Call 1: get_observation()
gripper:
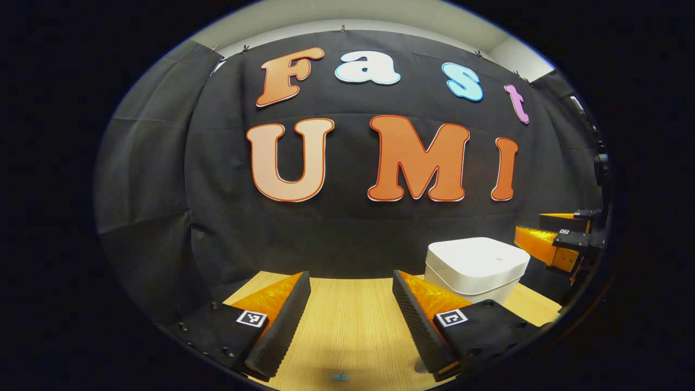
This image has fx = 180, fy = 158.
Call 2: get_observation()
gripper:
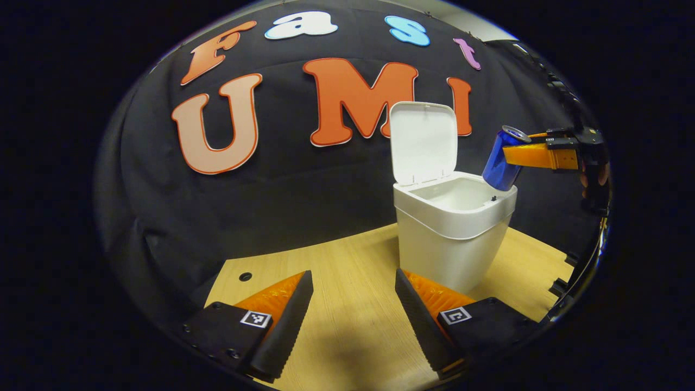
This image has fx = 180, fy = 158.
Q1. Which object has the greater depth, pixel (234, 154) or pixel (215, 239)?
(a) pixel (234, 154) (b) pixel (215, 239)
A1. (b)

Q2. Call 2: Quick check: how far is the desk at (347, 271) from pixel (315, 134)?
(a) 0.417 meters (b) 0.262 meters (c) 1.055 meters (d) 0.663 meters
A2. (a)

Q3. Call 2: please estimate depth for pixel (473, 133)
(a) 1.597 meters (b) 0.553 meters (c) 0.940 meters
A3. (b)

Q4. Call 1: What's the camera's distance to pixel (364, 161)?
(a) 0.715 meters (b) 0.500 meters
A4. (b)

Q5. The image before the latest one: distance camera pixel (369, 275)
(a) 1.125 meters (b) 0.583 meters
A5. (b)

